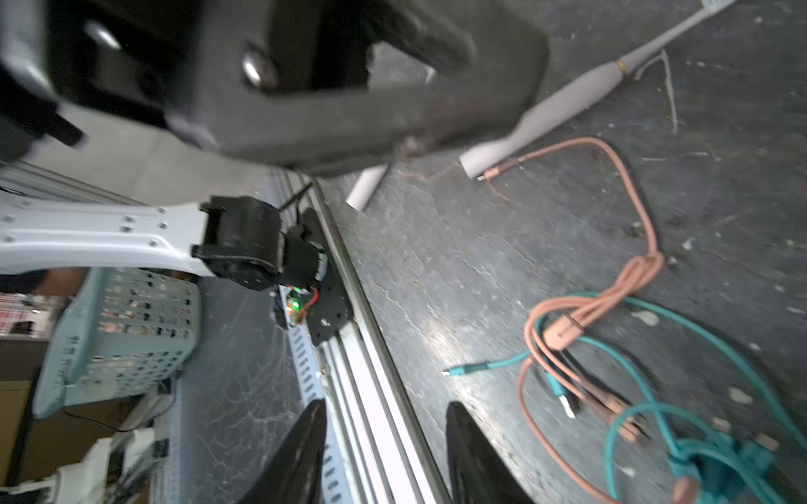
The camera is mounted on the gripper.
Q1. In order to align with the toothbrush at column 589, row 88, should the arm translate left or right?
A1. Right, as far as I can tell.

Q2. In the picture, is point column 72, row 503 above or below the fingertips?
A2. Point column 72, row 503 appears below the fingertips in the picture.

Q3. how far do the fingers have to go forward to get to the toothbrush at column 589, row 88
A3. 7.8 in more.

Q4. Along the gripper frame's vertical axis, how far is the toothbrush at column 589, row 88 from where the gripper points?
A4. Just 3.8 in up.

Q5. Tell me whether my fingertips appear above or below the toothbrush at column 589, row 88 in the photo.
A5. The fingertips appear below the toothbrush at column 589, row 88 in the photo.

